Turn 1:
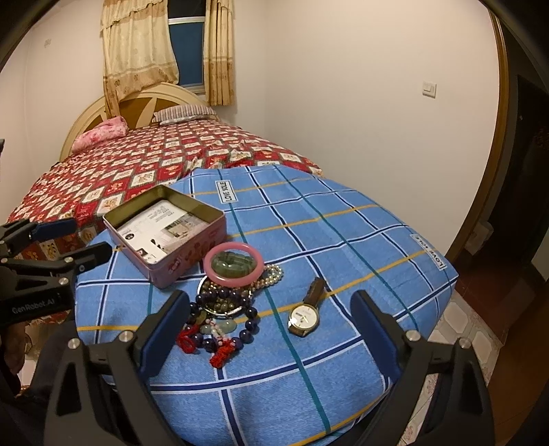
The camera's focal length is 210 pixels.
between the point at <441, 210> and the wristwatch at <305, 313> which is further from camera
the point at <441, 210>
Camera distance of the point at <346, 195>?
0.457 m
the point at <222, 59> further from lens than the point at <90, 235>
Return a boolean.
true
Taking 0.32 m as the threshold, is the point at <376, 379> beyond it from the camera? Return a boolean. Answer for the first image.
false
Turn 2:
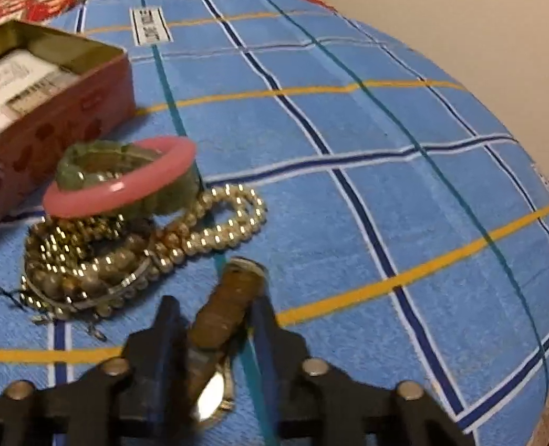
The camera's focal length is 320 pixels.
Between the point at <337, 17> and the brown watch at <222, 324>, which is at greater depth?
the point at <337, 17>
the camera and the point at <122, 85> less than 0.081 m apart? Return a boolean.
false
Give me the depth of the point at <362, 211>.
0.171 m
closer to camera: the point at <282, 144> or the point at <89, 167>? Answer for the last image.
the point at <89, 167>
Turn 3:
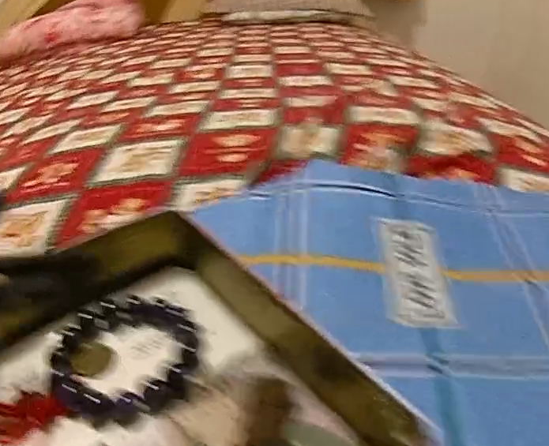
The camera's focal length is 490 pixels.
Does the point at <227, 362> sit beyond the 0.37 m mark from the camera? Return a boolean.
false
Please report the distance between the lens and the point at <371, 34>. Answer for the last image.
1.592 m
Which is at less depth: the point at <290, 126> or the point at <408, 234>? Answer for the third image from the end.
the point at <408, 234>
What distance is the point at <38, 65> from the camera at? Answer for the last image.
1.499 m
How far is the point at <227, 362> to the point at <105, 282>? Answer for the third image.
0.092 m
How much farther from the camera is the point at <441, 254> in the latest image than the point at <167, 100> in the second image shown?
0.100 m
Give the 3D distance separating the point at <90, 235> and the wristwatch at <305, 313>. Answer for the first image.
0.615 m
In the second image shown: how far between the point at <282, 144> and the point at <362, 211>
0.063 m
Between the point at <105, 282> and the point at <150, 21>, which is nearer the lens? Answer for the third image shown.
the point at <105, 282>
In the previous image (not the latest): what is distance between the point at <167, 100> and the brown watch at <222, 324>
0.165 m
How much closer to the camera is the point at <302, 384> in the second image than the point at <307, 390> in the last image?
0.134 m
